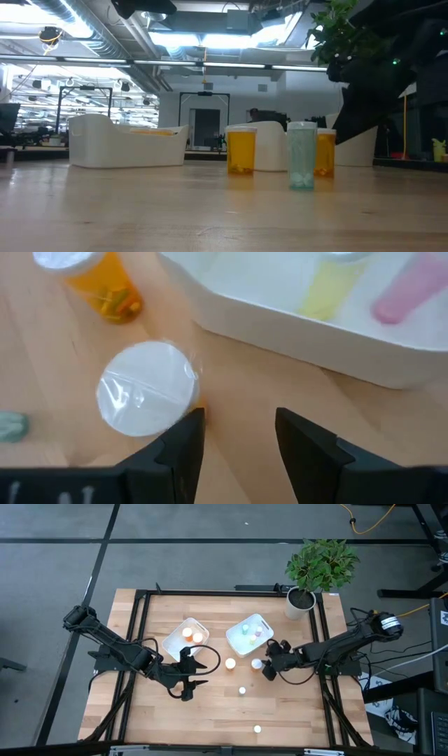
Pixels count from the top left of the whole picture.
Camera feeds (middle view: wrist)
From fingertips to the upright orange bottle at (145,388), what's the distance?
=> ~48 mm
